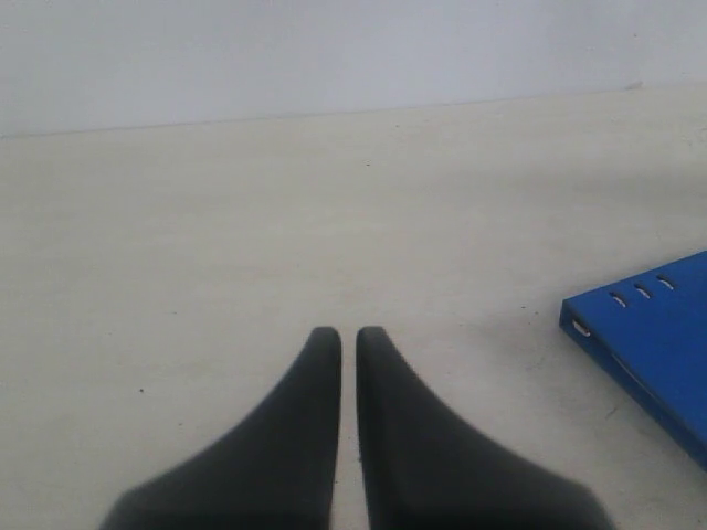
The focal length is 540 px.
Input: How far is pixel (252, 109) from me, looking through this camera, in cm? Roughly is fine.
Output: About 66 centimeters
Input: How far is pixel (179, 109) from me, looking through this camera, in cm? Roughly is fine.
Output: About 65 centimeters
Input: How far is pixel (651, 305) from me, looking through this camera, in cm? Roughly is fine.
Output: About 32 centimeters
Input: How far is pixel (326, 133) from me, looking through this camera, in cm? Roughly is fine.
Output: About 62 centimeters
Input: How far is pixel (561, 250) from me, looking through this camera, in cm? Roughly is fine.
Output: About 42 centimeters
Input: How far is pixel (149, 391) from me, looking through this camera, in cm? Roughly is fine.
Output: About 33 centimeters
